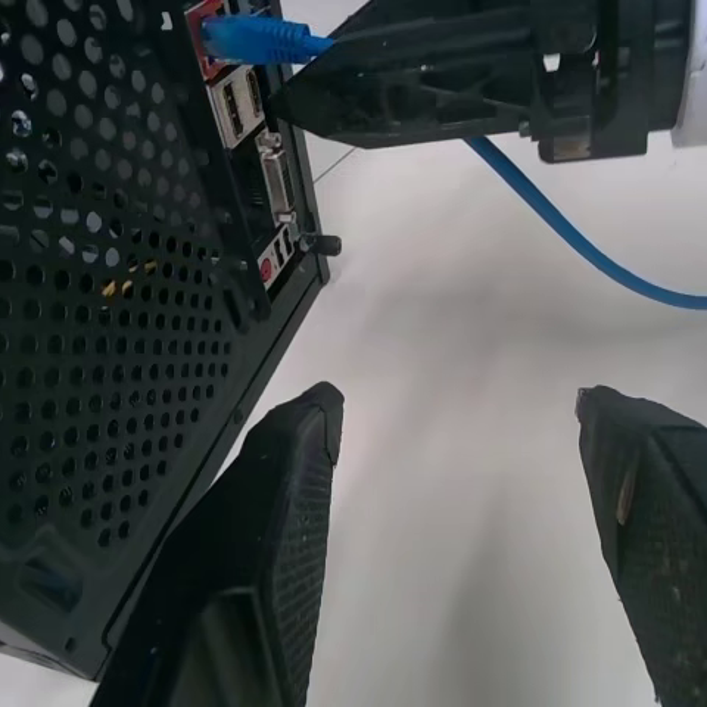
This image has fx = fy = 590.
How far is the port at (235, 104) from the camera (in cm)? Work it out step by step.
Physical size ≈ 2.0 cm
Edge pixels: (227, 76), (245, 136)
Size in the image = sqrt((245 - 227)^2 + (136 - 76)^2) = 63 px
Depth = focal length * physical size / size in the image = 590 * 2.0 / 63 = 18.7 cm
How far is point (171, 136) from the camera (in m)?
0.15
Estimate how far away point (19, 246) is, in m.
0.12
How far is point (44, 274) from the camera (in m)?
0.12
